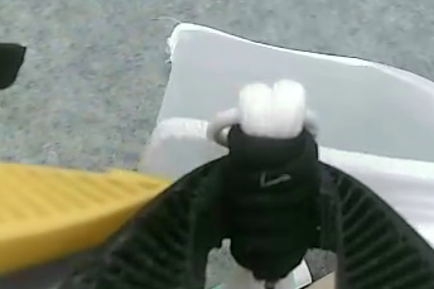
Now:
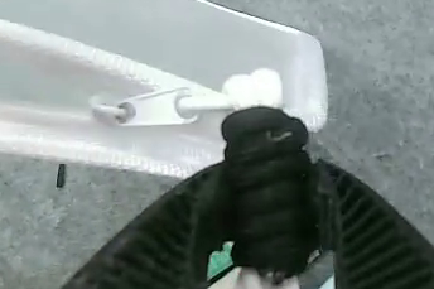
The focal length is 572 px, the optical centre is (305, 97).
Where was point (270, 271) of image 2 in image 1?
moved
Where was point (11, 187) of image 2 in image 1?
hidden
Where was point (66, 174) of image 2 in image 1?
hidden
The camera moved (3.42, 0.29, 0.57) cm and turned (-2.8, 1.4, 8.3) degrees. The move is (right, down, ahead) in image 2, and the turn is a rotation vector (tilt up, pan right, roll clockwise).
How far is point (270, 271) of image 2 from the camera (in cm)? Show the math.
Match in image 1: it moved, so can't triangulate
Depth by eye ≈ 12.0 cm
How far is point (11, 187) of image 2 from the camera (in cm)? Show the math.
Match in image 1: hidden, so can't triangulate
Depth by eye ≈ 30.2 cm
